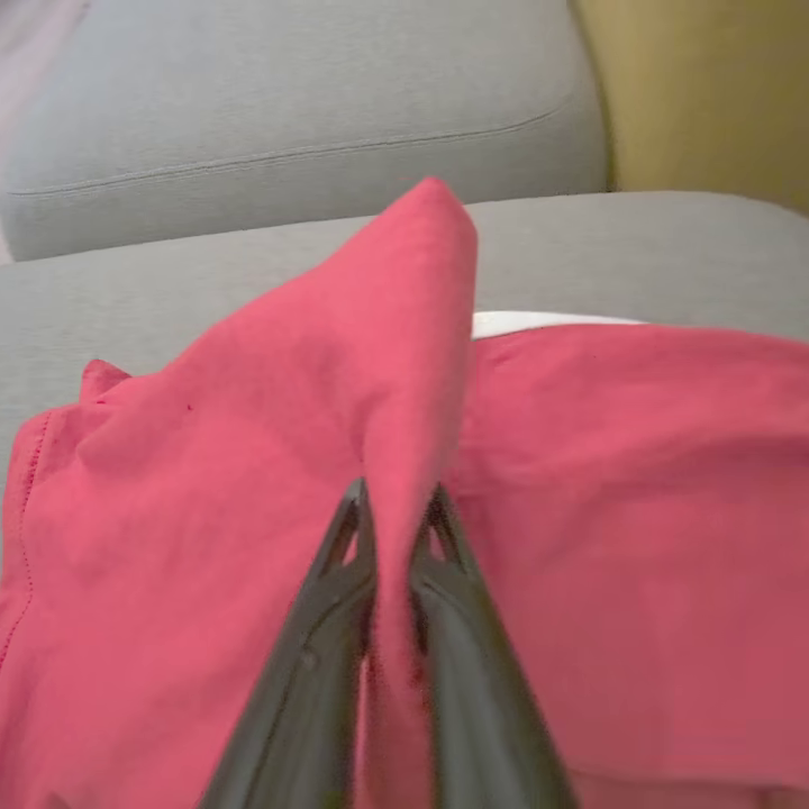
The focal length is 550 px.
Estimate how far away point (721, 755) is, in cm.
13.8
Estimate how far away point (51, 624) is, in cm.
19.0
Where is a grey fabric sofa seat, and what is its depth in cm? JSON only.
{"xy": [229, 116], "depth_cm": 46.2}
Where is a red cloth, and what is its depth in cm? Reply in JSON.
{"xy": [653, 458], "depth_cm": 17.5}
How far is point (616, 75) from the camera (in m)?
0.437
